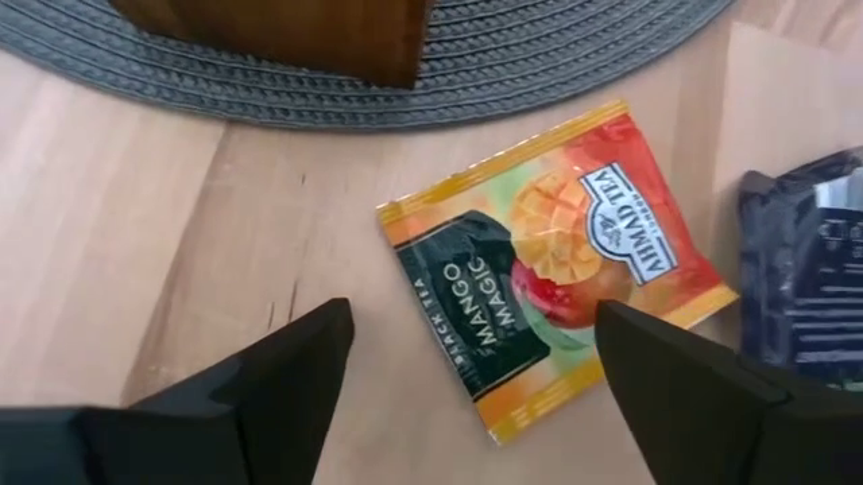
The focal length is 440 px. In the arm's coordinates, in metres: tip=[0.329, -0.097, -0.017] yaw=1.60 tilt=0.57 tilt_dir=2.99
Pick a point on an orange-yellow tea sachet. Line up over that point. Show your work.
Orange-yellow tea sachet: pixel (546, 233)
Spot straight below the gripper: (475, 322)
Offset right in the image ≈ 0.015 m
Offset up in the image ≈ 0.020 m
Image right, in the arm's axes = (cos(yaw), sin(yaw)) = (cos(1.60), sin(1.60)) = (-0.029, 1.000)
Image up, in the arm's axes = (-sin(yaw), cos(yaw)) = (-1.000, -0.029)
Move = offset right × image right + offset up × image up = 0.015 × (-0.029, 1.000) + 0.020 × (-1.000, -0.029) = (-0.020, 0.014) m
New position = tip + move = (0.329, -0.097) + (-0.020, 0.014) = (0.309, -0.083) m
Distance to move = √((-0.020)² + 0.014²) = 0.024 m
Lined up to begin with (within 0.02 m)? 0.024 ≥ 0.02, so no
